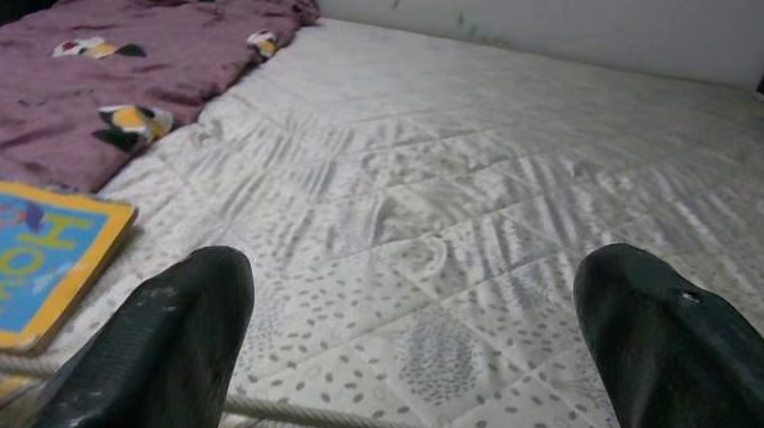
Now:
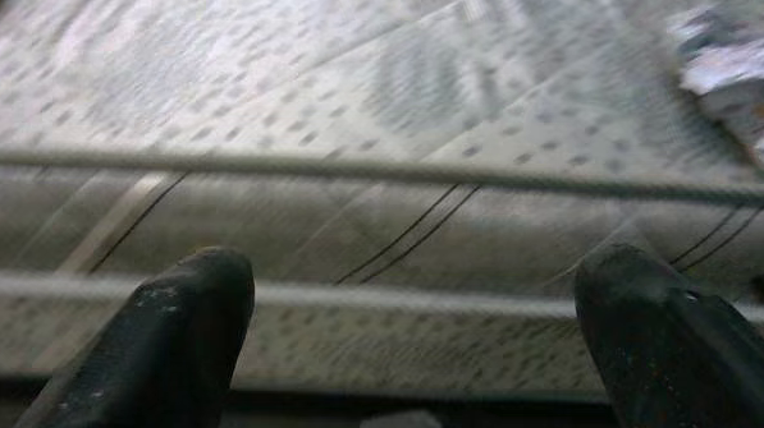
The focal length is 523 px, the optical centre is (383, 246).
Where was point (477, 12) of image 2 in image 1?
[487, 300]
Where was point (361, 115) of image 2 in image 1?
[400, 381]
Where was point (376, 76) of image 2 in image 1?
[411, 347]
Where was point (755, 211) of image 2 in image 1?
out of view
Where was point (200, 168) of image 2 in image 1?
[273, 415]
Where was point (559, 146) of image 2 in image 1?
[548, 427]
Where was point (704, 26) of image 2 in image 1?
hidden
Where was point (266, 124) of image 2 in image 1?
[327, 380]
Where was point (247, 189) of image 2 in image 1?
out of view
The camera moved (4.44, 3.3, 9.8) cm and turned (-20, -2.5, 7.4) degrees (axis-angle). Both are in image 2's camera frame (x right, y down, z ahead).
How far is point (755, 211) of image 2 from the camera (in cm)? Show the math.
Match in image 1: out of view, so can't triangulate
Depth by eye ≈ 25.7 cm
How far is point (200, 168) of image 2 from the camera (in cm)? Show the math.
Match in image 1: (273, 415)
Lens distortion: small
With the camera's turn undone = (273, 415) rotated by (20, 2.5, -7.4) degrees = (312, 237)
Shift in x = 312 - 200 = 112 px
Pixels from centre = 312 - 383 = -71 px
Depth = (focal length * move right - pixels from centre * move ahead) / shift = (523 * 4.44 - (-71) * 9.8) / 112 = (2322.12 - (-695.8)) / 112 = 3017.92 / 112 = 26.9 cm
